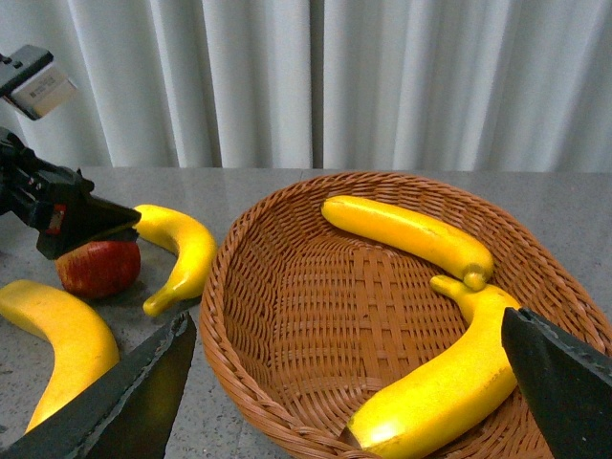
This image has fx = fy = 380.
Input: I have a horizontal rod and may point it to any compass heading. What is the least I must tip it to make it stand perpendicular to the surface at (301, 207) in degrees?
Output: 20°
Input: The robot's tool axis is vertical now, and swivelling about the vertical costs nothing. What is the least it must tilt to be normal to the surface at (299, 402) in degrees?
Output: 3°
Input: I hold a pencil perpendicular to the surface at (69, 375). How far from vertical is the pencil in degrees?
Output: 4°
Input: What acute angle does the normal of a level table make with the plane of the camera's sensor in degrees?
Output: 30°
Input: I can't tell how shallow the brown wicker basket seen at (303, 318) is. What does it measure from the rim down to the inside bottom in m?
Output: 0.056 m
